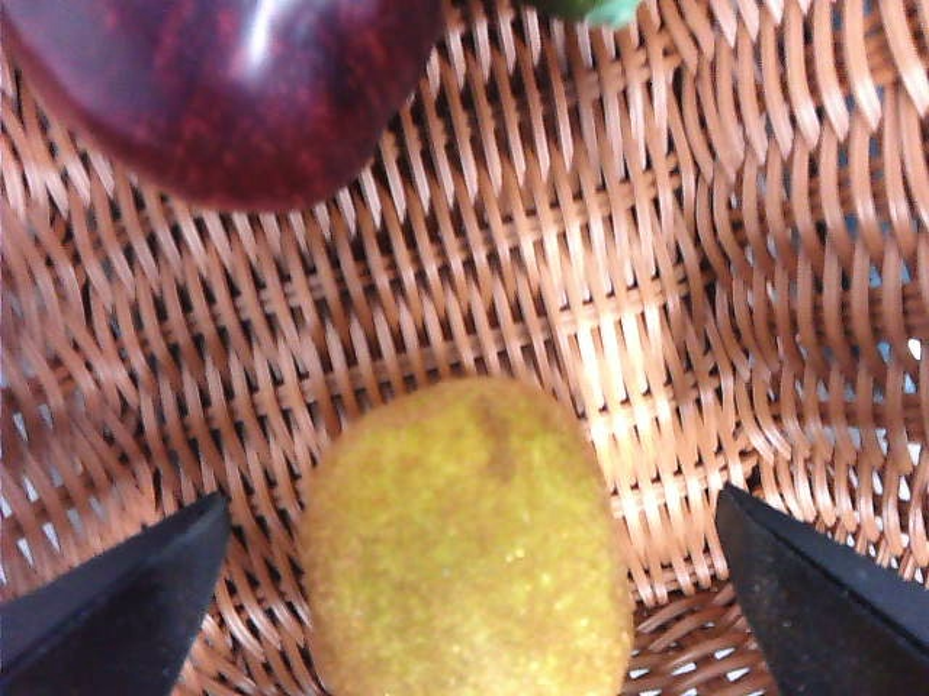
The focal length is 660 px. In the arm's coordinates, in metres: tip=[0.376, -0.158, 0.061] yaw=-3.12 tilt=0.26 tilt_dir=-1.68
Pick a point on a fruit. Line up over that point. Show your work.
Fruit: pixel (465, 544)
Where the gripper would land: (480, 506)
Offset right in the image ≈ -0.003 m
Offset up in the image ≈ 0.000 m
Image right, in the arm's axes = (cos(yaw), sin(yaw)) = (cos(-3.12), sin(-3.12)) = (-1.000, -0.022)
Image up, in the arm's axes = (-sin(yaw), cos(yaw)) = (0.022, -1.000)
Move = offset right × image right + offset up × image up = -0.003 × (-1.000, -0.022) + 0.000 × (0.022, -1.000) = (0.003, 0.000) m
New position = tip + move = (0.376, -0.158) + (0.003, 0.000) = (0.379, -0.158) m
Distance to move = √(0.003² + 0.000²) = 0.003 m
Lined up before the move (within 0.02 m)? 0.003 < 0.02, so yes
